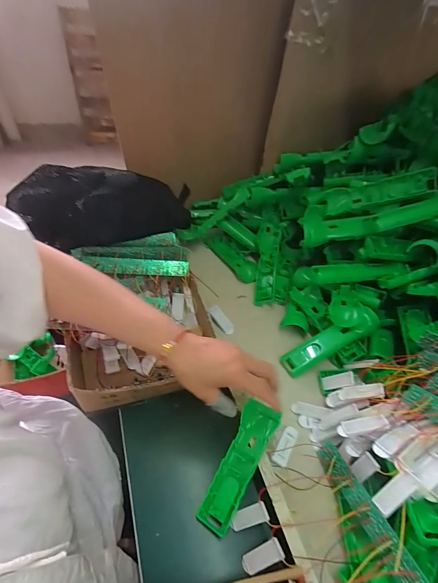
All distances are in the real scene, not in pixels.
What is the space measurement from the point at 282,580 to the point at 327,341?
0.316 m

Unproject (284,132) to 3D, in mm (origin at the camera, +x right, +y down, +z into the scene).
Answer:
(143, -331, 739)

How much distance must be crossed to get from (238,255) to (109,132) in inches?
60.15

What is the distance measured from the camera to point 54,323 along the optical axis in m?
0.397

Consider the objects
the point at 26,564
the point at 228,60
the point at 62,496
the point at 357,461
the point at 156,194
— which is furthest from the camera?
the point at 228,60

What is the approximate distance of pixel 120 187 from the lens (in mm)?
492

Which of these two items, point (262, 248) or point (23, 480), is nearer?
point (23, 480)

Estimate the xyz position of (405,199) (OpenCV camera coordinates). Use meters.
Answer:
(0.279, -0.125, 0.484)

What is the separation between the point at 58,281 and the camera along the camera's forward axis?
0.299m

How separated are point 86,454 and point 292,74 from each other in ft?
2.253

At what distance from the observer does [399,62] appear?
1.915 ft

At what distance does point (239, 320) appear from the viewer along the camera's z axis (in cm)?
54.1

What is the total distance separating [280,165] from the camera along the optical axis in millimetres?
634

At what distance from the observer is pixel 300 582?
242 mm

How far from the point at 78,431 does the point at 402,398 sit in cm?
44.7

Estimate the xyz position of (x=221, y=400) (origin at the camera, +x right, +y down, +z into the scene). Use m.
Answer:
(0.003, 0.133, 0.326)

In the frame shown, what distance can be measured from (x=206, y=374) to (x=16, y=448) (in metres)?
0.175

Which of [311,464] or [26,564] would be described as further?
[311,464]

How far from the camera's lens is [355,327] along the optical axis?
45.2 cm

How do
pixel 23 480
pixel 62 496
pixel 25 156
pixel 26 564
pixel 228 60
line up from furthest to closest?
pixel 25 156, pixel 228 60, pixel 62 496, pixel 23 480, pixel 26 564

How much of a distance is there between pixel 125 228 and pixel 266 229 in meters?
0.292

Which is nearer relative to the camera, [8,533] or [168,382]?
[8,533]

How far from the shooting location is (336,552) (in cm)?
26.4
